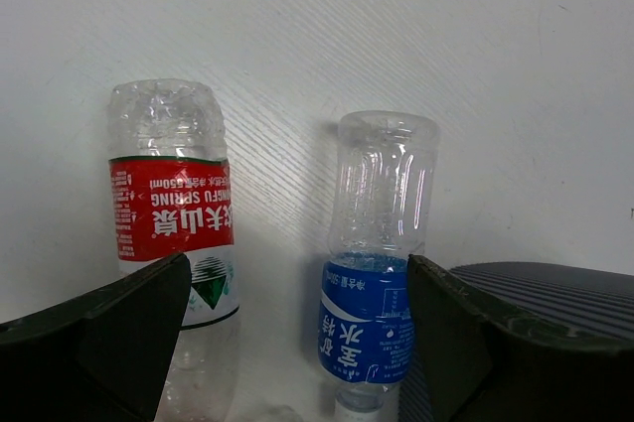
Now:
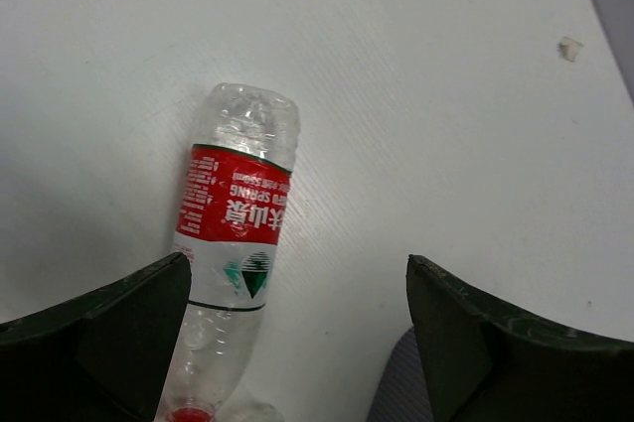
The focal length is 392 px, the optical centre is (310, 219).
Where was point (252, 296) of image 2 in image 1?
[213, 306]
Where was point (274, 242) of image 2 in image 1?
[226, 242]
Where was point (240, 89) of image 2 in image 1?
[135, 87]
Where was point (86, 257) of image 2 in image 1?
[48, 305]
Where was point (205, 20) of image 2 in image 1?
[95, 22]
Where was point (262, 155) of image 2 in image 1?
[179, 152]
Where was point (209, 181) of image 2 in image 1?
[128, 197]
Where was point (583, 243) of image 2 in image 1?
[606, 145]
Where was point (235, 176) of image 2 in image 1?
[152, 184]
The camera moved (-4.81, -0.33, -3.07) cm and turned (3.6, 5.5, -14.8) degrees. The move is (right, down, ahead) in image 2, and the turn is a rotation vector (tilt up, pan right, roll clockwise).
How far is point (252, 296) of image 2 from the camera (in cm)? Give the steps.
In image 1: (213, 306)
Lens distortion: small
Without the rotation = (213, 306) rotated by (-3.6, -5.5, 14.8) degrees = (147, 301)
Parallax in x = 147 − 252 = -105 px
Pixels from centre = 147 − 310 = -163 px
Depth = (focal length × move right − pixels from centre × move ahead) ÷ parallax = (392 × (-4.81) − (-163) × (-3.07)) ÷ (-105) = (-1885.52 − 500.41) ÷ (-105) = -2385.93 ÷ (-105) = 22.7 cm
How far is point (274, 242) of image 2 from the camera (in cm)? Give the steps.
In image 1: (226, 242)
Lens distortion: small
Without the rotation = (226, 242) rotated by (-3.6, -5.5, 14.8) degrees = (179, 240)
Parallax in x = 179 − 274 = -95 px
Pixels from centre = 179 − 310 = -131 px
Depth = (focal length × move right − pixels from centre × move ahead) ÷ parallax = (392 × (-4.81) − (-131) × (-3.07)) ÷ (-95) = (-1885.52 − 402.17) ÷ (-95) = -2287.69 ÷ (-95) = 24.1 cm
